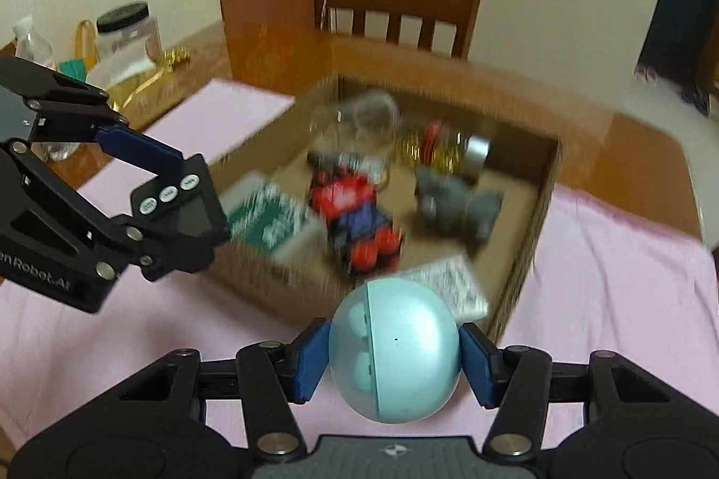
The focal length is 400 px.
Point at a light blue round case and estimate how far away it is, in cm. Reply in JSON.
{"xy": [396, 349], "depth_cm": 11.6}
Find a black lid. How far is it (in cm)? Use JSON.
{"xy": [123, 17], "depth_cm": 41.8}
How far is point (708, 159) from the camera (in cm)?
189.4
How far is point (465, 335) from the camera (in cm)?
12.2
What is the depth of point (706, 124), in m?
2.22
